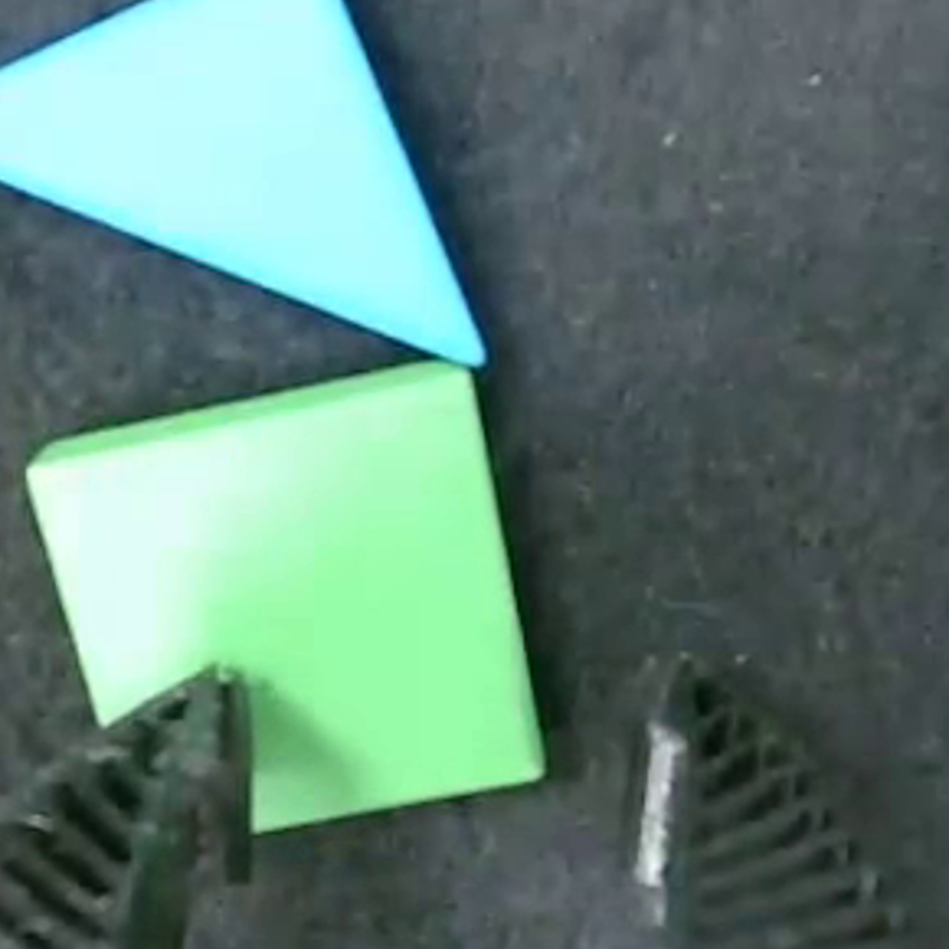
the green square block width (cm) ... 3
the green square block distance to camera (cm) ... 12
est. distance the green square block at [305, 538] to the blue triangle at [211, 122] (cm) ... 3
